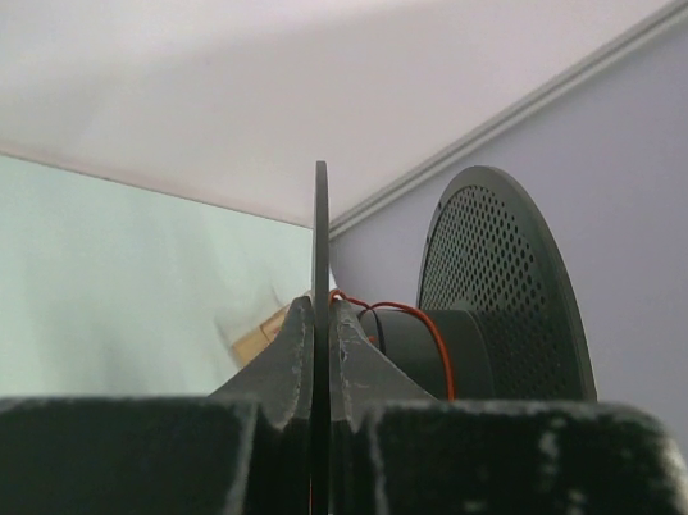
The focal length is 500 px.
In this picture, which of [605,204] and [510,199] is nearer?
[510,199]

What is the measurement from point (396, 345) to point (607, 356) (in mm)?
768

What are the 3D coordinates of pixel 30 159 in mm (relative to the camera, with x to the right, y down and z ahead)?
(-369, -115, 572)

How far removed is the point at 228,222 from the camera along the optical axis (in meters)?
0.828

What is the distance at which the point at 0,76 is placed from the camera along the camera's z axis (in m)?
0.466

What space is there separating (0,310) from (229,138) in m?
0.354

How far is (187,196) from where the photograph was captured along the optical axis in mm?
766

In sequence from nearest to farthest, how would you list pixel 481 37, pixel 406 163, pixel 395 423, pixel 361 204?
pixel 395 423 < pixel 481 37 < pixel 406 163 < pixel 361 204

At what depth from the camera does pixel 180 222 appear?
0.730 m

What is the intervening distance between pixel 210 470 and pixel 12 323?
538 millimetres

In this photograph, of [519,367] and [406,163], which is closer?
[519,367]

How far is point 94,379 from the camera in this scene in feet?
1.676

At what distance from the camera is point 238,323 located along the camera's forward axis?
0.733m

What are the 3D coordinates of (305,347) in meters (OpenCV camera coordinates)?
(-0.008, 0.019, 0.105)

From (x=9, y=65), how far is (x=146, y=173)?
0.240m

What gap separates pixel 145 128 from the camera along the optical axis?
605 millimetres

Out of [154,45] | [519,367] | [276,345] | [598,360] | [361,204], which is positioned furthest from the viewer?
[361,204]

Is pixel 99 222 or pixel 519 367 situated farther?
pixel 99 222

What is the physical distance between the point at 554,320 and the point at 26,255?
54.0cm

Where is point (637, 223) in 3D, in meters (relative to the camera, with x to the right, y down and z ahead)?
(0.475, -0.055, 0.817)

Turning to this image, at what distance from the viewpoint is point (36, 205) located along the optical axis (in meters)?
0.548

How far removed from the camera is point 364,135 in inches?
32.03

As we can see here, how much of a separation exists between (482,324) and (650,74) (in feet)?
2.788
